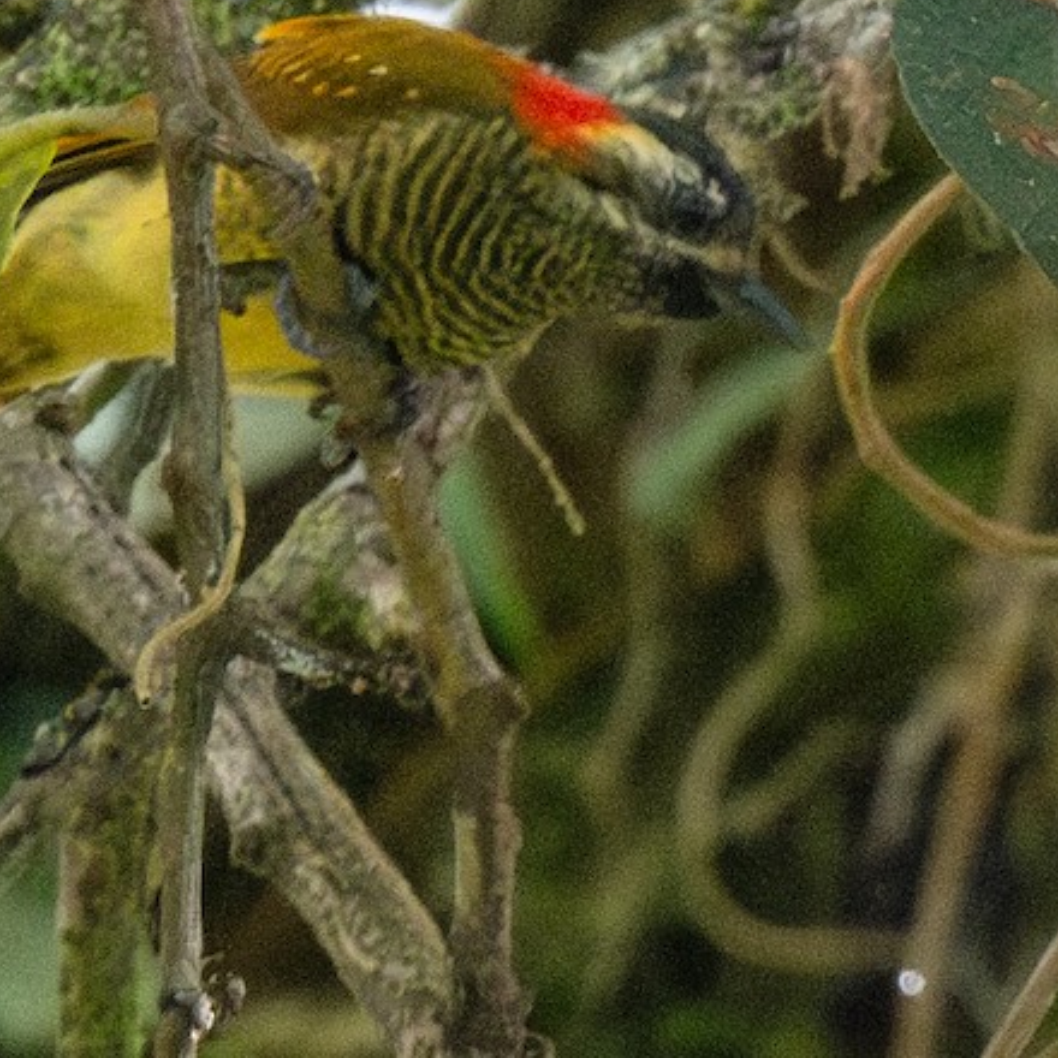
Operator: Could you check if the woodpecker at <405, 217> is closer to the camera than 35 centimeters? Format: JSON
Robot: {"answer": false}
